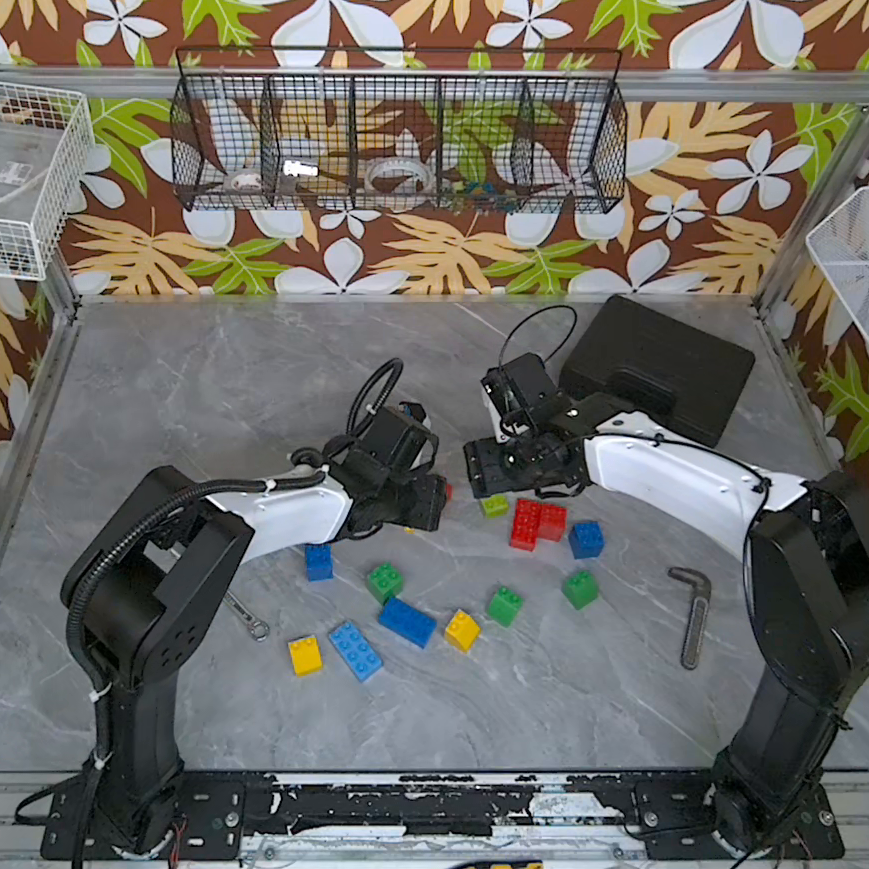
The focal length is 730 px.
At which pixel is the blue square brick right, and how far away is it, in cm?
(588, 538), 92.9 cm
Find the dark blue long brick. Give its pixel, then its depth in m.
(418, 626), 0.876 m
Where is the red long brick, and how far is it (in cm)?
(533, 523), 94.9 cm
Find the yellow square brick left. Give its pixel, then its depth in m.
(306, 656), 0.847 m
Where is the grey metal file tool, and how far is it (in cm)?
(689, 656), 86.3 cm
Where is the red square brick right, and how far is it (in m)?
(551, 520), 0.939 m
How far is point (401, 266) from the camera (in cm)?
123.9
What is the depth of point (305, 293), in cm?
126.9
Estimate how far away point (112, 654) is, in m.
0.509
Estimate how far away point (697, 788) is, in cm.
77.2
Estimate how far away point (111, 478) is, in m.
1.018
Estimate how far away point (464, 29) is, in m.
0.908
